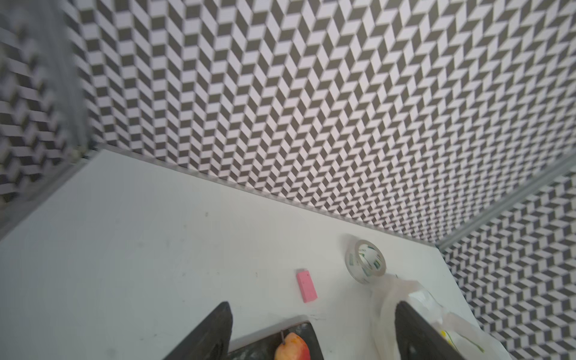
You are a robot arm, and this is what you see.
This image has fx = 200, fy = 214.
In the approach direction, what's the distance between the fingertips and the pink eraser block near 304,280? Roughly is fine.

Roughly 0.26 m ahead of the tips.

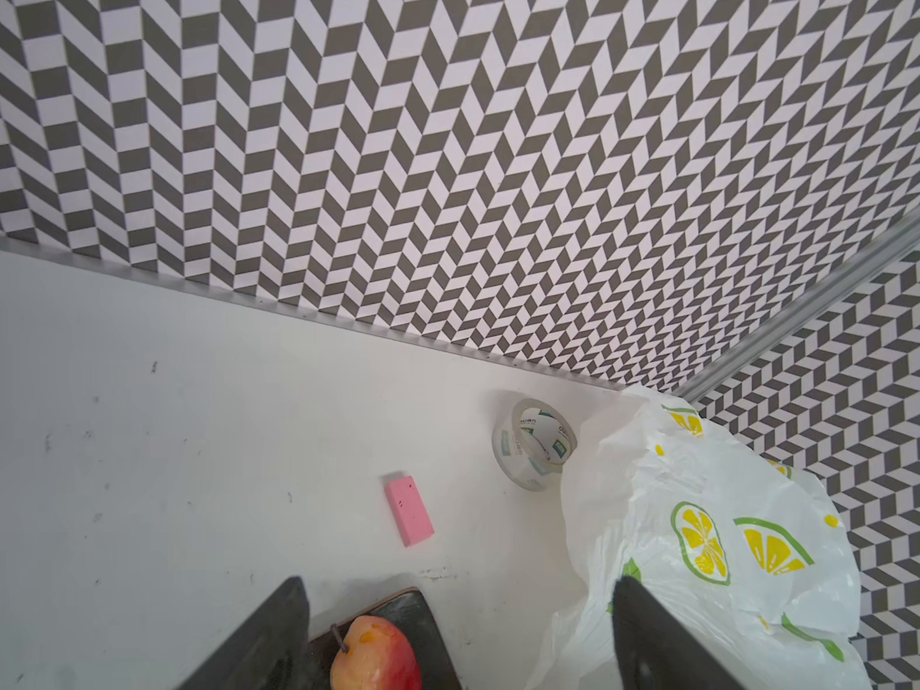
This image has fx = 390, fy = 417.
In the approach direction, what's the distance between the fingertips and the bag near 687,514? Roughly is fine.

Roughly 0.21 m ahead of the tips.

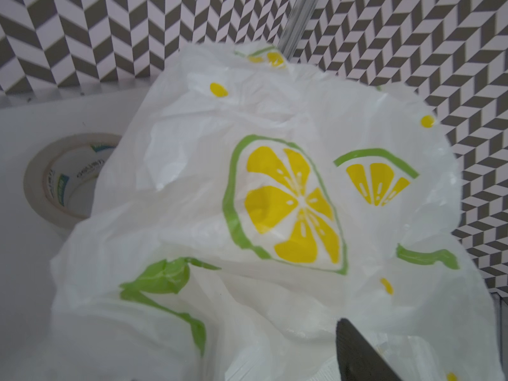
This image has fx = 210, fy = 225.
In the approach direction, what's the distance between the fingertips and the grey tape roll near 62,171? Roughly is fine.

Roughly 0.12 m ahead of the tips.

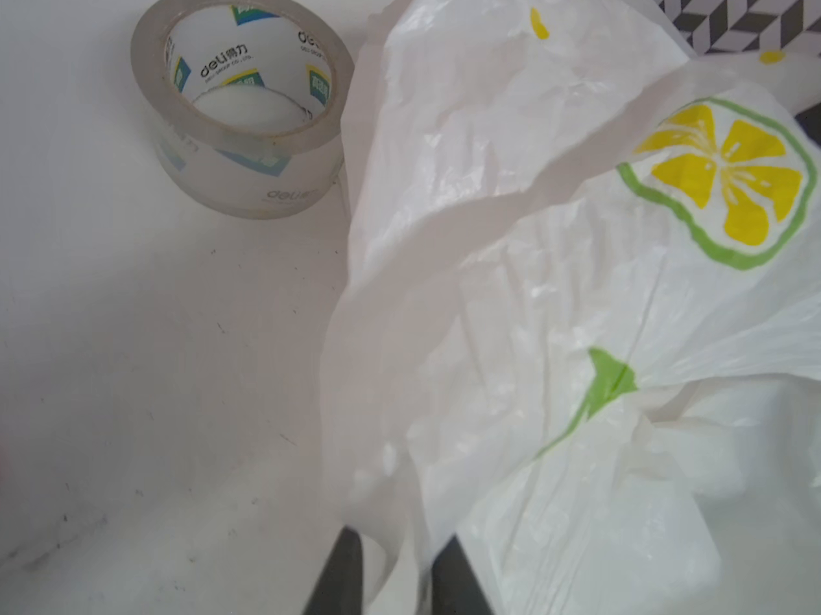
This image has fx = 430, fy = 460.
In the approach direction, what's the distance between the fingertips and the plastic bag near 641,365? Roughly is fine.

Roughly 0.03 m ahead of the tips.

